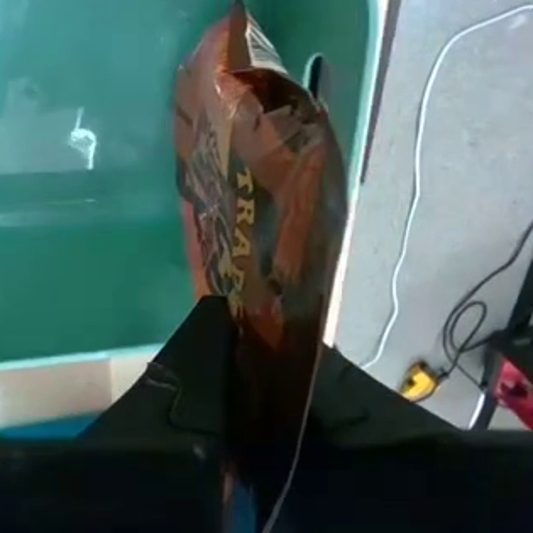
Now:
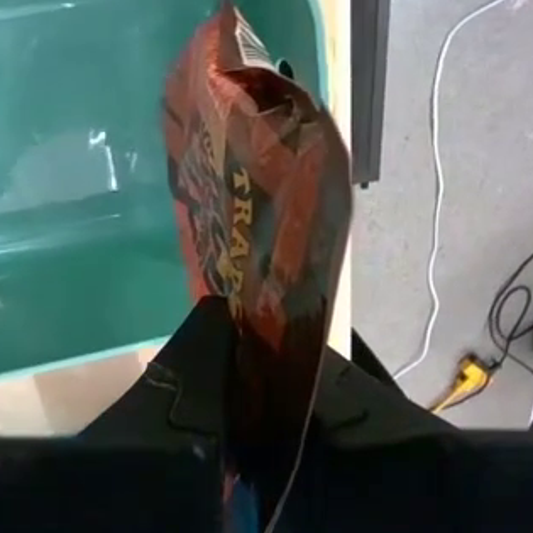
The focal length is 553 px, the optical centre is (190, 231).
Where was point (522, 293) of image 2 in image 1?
[478, 308]
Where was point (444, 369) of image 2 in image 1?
[394, 373]
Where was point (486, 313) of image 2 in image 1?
[442, 324]
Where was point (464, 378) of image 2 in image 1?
[412, 384]
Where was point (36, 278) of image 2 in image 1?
[5, 255]
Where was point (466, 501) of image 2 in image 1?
on the gripper
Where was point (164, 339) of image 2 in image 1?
[143, 344]
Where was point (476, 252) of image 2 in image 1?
[441, 264]
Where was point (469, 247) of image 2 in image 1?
[435, 258]
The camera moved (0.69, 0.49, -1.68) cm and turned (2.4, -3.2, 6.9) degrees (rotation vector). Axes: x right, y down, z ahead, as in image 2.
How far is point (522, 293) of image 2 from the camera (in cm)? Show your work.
In image 1: (478, 308)
Lens distortion: small
Without the rotation = (478, 308) rotated by (-2.4, 3.2, -6.9) degrees = (529, 296)
Shift in x = 529 - 522 = 7 px, too small to triangulate
Estimated depth ≈ 145.1 cm
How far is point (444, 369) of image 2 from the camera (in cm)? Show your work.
In image 1: (394, 373)
Lens distortion: small
Without the rotation = (394, 373) rotated by (-2.4, 3.2, -6.9) degrees = (450, 373)
Shift in x = 450 - 444 = 6 px, too small to triangulate
Estimated depth ≈ 150.1 cm
